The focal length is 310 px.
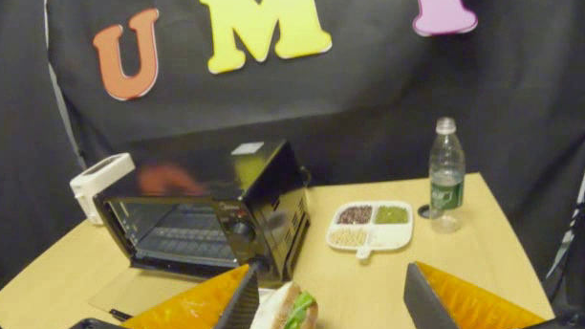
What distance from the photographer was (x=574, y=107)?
58.4 cm

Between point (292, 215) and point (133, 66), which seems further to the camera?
point (133, 66)

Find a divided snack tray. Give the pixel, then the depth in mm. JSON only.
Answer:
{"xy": [371, 225], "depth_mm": 588}

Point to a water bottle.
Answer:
(446,171)

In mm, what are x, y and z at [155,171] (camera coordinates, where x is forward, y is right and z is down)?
(573, -275, 19)

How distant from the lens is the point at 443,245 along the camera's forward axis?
49.1cm

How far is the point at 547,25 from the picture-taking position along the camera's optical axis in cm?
52.4

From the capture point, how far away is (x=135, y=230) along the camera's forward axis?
1.824ft

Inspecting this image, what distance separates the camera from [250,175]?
0.462m

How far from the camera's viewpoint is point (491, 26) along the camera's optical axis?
587 millimetres

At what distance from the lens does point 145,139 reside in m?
0.998

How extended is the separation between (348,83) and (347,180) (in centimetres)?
30.6

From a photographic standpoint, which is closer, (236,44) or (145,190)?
(145,190)

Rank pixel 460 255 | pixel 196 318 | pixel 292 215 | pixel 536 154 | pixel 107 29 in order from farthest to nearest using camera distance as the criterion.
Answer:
pixel 107 29
pixel 536 154
pixel 292 215
pixel 460 255
pixel 196 318

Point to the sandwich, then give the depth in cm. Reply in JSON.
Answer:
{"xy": [279, 326], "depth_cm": 27.0}

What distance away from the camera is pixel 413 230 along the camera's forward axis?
0.558m

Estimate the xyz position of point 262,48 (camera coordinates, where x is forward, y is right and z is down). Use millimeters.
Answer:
(781, -89, -356)

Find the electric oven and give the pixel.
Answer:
[210,214]

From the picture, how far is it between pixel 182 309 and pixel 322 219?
0.588 meters

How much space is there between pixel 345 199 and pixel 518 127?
1.750 ft

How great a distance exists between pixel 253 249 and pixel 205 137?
0.581 meters
